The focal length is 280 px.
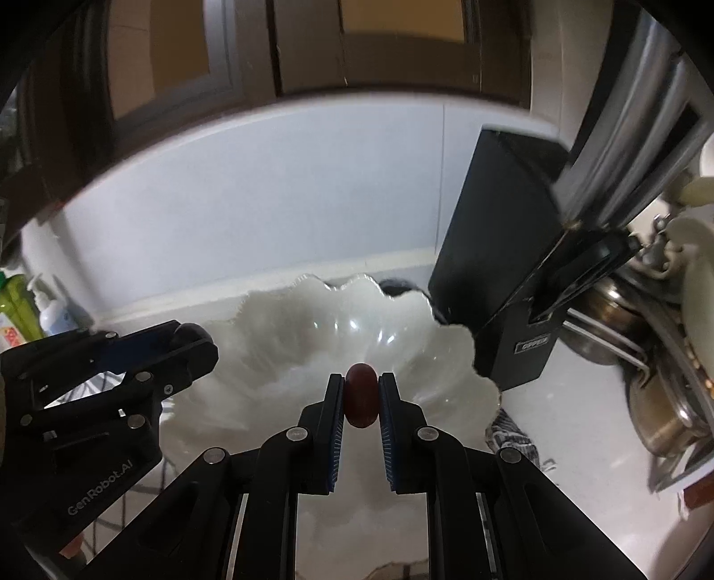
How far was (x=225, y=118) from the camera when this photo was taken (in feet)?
0.765

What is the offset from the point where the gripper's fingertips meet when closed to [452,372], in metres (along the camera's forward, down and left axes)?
(0.096, 0.020, -0.078)

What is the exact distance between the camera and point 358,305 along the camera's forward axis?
11.35 inches

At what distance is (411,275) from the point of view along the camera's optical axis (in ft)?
1.159

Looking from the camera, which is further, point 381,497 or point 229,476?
point 381,497

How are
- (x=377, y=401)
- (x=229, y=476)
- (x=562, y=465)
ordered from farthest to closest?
1. (x=562, y=465)
2. (x=377, y=401)
3. (x=229, y=476)

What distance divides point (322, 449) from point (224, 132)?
0.931ft

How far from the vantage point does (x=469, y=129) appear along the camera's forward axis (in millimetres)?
246

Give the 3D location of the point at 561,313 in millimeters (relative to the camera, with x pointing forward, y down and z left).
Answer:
(201, 6, -181)

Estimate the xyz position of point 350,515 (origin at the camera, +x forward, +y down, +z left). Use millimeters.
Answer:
(171, 164, 9)

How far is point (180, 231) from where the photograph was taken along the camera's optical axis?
0.267 meters

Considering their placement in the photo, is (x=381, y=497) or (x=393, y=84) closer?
(x=381, y=497)

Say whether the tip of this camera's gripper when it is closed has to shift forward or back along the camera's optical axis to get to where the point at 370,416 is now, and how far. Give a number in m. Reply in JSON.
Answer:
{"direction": "back", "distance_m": 0.018}

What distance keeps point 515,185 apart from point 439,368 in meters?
0.166

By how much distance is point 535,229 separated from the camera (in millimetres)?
132

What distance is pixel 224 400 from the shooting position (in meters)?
0.241

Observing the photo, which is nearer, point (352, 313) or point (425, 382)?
point (425, 382)

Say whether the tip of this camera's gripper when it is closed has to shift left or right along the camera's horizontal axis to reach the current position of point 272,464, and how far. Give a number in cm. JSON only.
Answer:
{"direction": "left", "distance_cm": 2.4}

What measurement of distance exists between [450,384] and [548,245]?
14.4 cm

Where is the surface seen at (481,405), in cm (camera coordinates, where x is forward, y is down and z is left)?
(18.7, 7.6, -9.2)

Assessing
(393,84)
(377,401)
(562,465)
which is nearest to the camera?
(377,401)

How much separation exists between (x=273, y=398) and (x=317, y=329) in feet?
0.287

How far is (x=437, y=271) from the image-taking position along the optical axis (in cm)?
30.7

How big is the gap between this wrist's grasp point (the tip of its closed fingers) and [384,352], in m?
0.149

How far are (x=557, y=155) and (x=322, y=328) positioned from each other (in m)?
0.275

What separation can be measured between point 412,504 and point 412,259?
281mm

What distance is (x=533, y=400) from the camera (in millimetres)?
238
